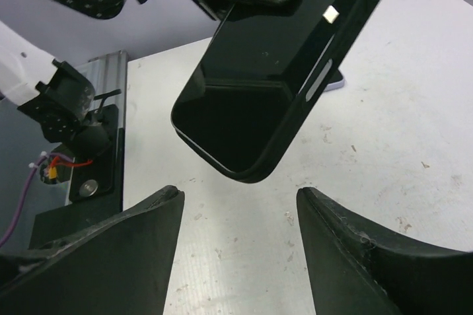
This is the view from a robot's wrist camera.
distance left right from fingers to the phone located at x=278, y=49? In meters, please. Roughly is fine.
right by 0.02 meters
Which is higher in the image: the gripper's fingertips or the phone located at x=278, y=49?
the phone located at x=278, y=49
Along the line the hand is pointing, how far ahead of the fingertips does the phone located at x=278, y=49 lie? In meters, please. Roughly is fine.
0.04 meters
